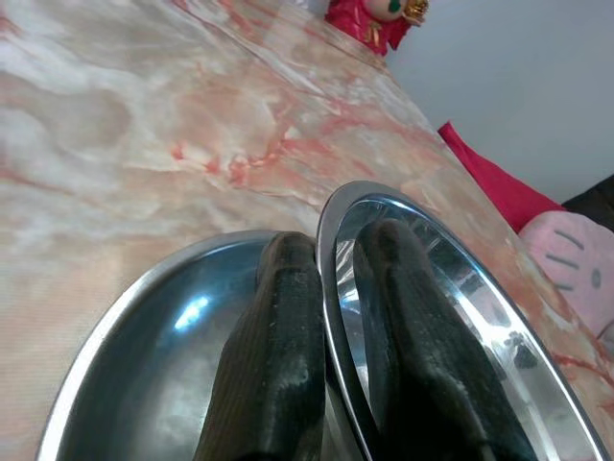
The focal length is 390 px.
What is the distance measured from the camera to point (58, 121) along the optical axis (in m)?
0.212

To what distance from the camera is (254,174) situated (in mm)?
276

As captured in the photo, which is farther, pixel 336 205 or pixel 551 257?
pixel 551 257

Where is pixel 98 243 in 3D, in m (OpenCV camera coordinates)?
(-0.095, 0.006, 0.174)

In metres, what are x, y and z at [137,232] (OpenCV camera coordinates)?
(-0.084, 0.001, 0.189)

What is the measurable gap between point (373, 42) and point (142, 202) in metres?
1.196

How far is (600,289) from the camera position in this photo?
0.821m

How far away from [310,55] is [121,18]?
11.10 inches

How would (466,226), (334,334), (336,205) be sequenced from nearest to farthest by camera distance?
(334,334) → (336,205) → (466,226)

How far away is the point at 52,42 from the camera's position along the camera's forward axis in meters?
0.257

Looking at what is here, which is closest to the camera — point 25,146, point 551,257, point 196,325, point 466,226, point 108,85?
point 196,325

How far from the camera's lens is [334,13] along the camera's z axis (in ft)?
3.814

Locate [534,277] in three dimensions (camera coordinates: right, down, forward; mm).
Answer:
(255, 53, 440)

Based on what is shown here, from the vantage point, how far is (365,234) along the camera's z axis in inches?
3.88

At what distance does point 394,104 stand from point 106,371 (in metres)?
0.601

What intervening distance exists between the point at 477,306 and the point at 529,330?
0.026m

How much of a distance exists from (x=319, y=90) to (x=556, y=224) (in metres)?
0.636

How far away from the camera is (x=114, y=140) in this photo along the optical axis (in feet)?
0.739

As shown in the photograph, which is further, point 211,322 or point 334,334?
point 211,322

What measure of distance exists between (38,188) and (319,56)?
0.486 meters

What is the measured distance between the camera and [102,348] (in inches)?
4.85

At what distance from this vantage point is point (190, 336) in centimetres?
15.1
